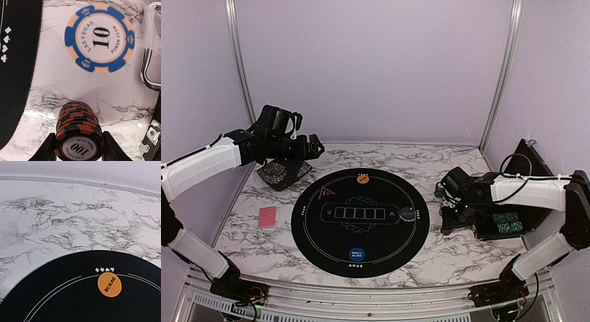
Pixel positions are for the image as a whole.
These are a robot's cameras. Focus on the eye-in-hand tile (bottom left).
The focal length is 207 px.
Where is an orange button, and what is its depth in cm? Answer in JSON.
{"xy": [109, 285], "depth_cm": 38.0}
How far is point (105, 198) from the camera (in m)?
0.48
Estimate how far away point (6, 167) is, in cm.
41.3
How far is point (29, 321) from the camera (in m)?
0.31
